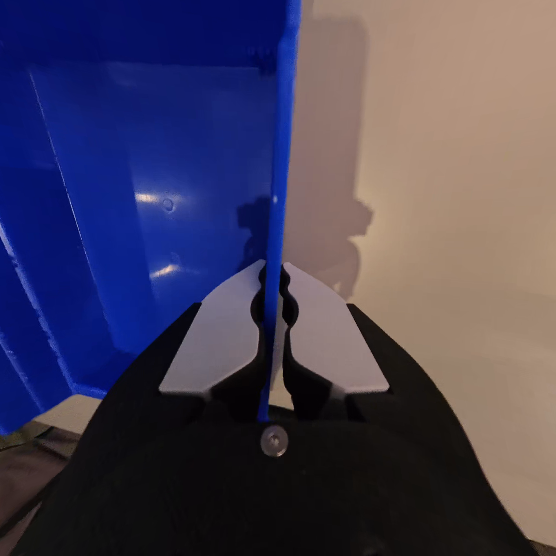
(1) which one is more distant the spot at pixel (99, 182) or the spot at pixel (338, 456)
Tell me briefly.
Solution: The spot at pixel (99, 182) is further away.
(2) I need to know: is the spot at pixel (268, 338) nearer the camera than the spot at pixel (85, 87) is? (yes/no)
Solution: yes
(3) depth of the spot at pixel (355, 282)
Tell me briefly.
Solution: Looks like 0.189 m.
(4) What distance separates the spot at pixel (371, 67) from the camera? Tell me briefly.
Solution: Looks like 0.133 m.
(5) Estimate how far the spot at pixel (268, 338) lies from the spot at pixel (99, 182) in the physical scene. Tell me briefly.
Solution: It comes to 0.190 m.
